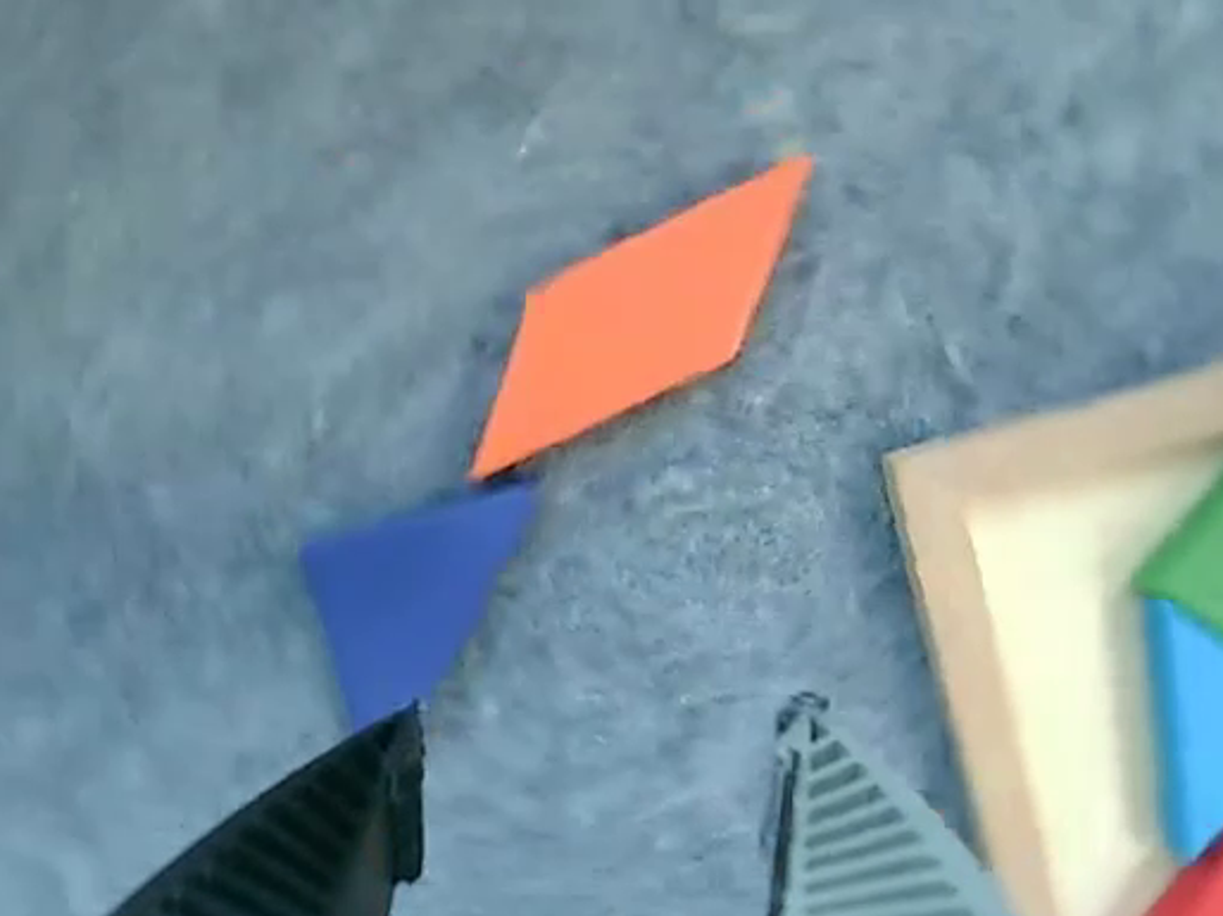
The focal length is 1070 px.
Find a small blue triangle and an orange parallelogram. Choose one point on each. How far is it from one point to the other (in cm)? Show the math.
Small blue triangle: pixel (1198, 674), depth ≈ 17.8 cm
Orange parallelogram: pixel (643, 317), depth ≈ 17.7 cm
Difference across the image ≈ 10.9 cm
Depth difference = 17.8 − 17.7 = 0.1 cm
Total distance = √(difference across the image² + depth difference²) = √(10.9² + 0.1²) = 10.9 cm
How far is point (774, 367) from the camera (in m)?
0.185
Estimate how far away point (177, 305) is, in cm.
19.5
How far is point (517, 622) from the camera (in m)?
0.199
